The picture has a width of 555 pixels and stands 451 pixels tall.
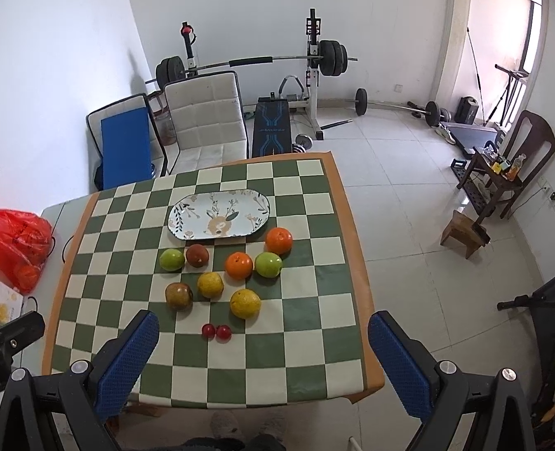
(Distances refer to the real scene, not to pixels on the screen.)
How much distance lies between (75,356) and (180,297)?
0.369 metres

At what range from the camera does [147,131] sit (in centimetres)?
114.3

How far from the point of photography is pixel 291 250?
611 mm

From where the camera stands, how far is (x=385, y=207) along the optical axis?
5.350ft

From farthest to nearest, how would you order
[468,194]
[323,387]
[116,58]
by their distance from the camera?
[468,194]
[116,58]
[323,387]

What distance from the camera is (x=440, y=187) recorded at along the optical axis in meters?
1.747

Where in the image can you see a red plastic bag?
(15, 244)

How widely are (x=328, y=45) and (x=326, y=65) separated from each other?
6.92 inches

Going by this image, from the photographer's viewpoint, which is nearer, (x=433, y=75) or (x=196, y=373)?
(x=196, y=373)

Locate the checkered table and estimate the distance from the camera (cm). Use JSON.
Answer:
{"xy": [305, 331], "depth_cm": 49.4}

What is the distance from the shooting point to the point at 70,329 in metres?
0.477

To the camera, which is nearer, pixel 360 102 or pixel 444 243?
pixel 444 243

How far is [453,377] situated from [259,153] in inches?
71.69

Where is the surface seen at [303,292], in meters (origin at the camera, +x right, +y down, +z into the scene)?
(0.058, 0.148, 0.546)

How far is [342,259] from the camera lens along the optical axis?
59.1 cm

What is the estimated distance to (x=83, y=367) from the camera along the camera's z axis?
2.41 inches

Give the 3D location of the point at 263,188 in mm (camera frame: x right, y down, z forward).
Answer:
(-41, -110, 741)

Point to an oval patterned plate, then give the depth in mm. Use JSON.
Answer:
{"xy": [219, 215], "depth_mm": 676}

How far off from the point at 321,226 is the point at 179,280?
0.381 m

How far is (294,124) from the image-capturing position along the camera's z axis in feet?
7.499
